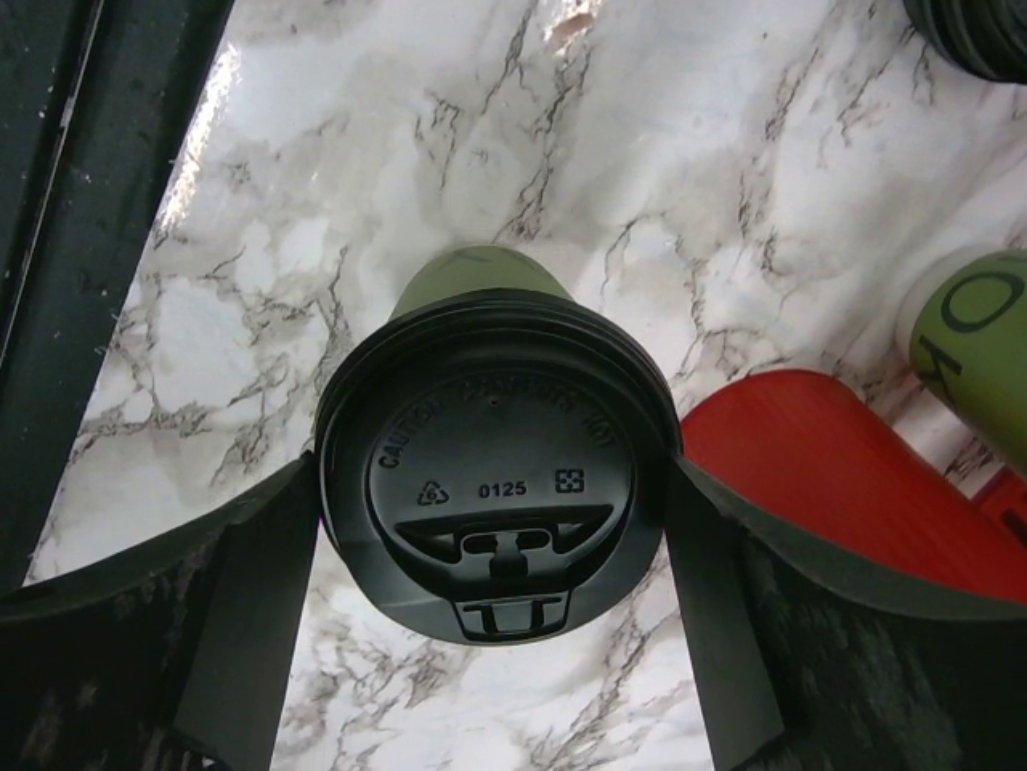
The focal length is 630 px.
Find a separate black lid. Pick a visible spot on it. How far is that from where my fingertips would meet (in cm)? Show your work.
Where the fingertips would meet: at (492, 472), depth ≈ 14.9 cm
Separate black lid: at (498, 429), depth ≈ 13.3 cm
Forward = object depth − fingertip depth = 13.3 − 14.9 = -1.6 cm
Right of the fingertips ≈ 0.2 cm
Down from the fingertips ≈ -1.1 cm
Total distance = √(forward² + right² + down²) = √((-1.6)² + 0.2² + (-1.1)²) = 2.0 cm
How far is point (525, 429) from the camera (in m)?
0.133
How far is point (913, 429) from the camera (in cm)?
30.6
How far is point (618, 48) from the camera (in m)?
0.206
